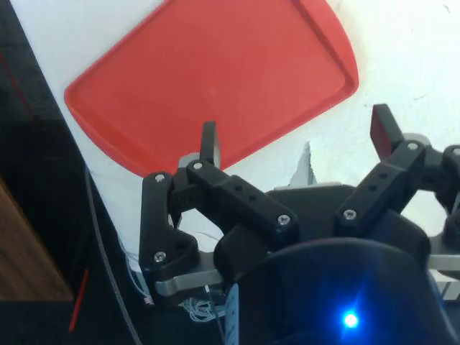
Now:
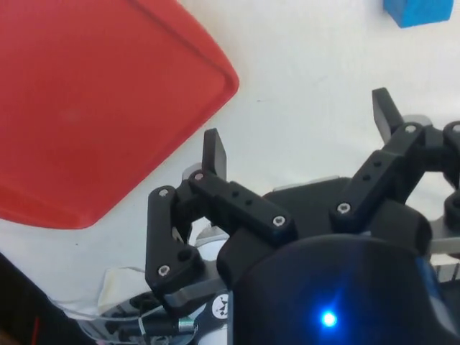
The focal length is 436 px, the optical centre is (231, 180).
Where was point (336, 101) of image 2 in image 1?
[429, 116]
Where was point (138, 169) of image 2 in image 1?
[246, 146]
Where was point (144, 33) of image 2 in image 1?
[296, 34]
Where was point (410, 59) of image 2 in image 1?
out of view
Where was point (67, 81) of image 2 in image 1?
[220, 62]
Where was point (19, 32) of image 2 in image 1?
[199, 17]
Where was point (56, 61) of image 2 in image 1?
[218, 45]
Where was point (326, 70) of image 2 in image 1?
[430, 89]
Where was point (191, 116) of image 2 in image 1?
[306, 108]
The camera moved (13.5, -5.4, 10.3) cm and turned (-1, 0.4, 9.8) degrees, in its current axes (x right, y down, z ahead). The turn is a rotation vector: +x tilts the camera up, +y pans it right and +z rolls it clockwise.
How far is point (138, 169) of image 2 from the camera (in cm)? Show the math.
Match in image 1: (246, 146)
Lens distortion: small
Without the rotation = (246, 146) rotated by (1, -0.4, -9.8) degrees = (236, 137)
Disparity in x = 236 - 138 = 98 px
Pixels from centre = 236 - 231 = 5 px
Depth = (focal length * move right - pixels from centre * move ahead) / disparity = (436 * 13.5 - 5 * 10.3) / 98 = (5886 - 51.5) / 98 = 5834.5 / 98 = 59.5 cm
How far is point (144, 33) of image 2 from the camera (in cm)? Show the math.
Match in image 1: (296, 34)
Lens distortion: small
Without the rotation = (296, 34) rotated by (1, -0.4, -9.8) degrees = (267, 17)
Disparity in x = 267 - 144 = 123 px
Pixels from centre = 267 - 231 = 36 px
Depth = (focal length * move right - pixels from centre * move ahead) / disparity = (436 * 13.5 - 36 * 10.3) / 123 = (5886 - 370.8) / 123 = 5515.2 / 123 = 44.8 cm
